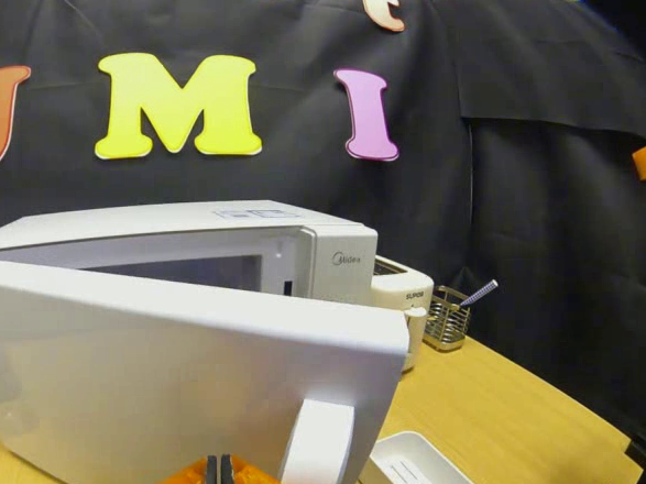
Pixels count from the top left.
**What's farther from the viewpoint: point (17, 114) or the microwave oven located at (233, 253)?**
point (17, 114)

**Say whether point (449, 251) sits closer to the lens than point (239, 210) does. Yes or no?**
no

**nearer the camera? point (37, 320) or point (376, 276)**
point (37, 320)

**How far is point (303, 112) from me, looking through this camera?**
around 79 cm

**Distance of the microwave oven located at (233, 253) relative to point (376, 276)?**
around 22 cm

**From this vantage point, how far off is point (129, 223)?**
around 29 cm

